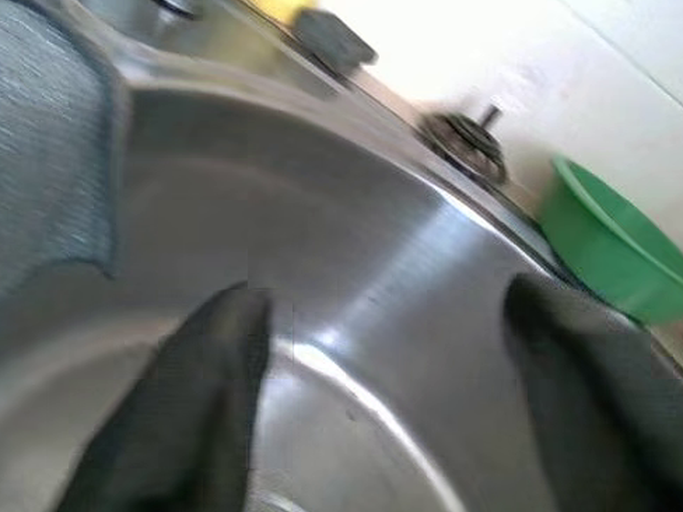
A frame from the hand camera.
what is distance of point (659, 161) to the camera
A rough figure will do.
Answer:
about 17in
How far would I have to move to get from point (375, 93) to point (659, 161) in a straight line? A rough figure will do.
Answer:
about 9in
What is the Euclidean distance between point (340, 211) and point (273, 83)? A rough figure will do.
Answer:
about 3in
